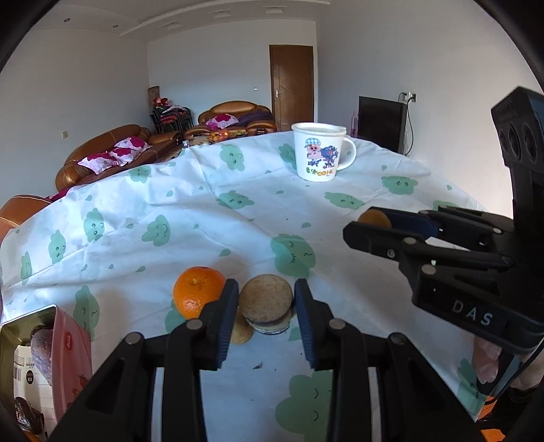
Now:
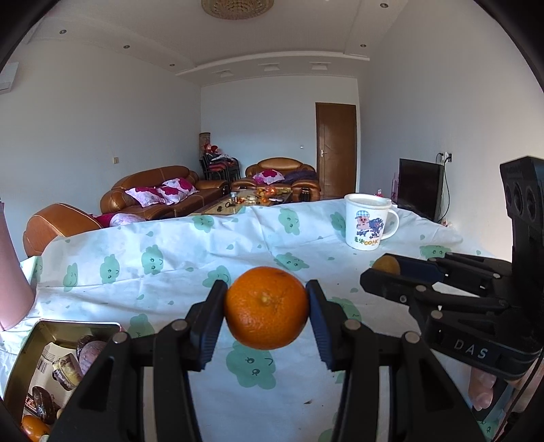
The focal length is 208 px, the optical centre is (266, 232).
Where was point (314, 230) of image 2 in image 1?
[261, 164]
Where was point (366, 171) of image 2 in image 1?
[324, 110]
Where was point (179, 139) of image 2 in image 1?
[127, 98]
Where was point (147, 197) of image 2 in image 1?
[99, 163]
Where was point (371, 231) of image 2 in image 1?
[324, 160]
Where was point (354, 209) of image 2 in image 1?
[302, 137]
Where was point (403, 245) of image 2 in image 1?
[363, 176]
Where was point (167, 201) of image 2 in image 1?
[121, 163]
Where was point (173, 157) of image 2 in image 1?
[123, 117]
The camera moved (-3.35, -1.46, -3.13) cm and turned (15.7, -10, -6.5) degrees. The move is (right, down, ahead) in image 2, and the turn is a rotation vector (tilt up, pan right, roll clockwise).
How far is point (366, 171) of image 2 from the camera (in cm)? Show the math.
Same point in image 1: (324, 110)
Lens distortion: too large to triangulate
Estimated depth ≈ 362.5 cm
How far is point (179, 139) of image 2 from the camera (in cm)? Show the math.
Same point in image 1: (127, 98)
Lens distortion: too large to triangulate
Estimated depth ≈ 354.1 cm
